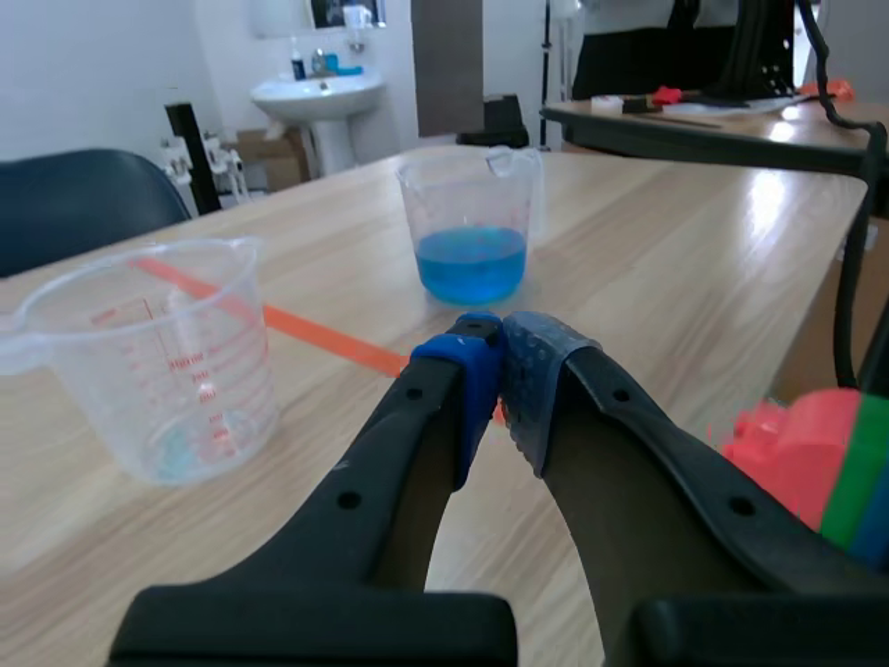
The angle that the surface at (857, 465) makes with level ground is 74°.
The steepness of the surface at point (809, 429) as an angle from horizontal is 30°.
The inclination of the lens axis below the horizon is 29°.
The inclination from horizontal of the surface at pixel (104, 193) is 57°.
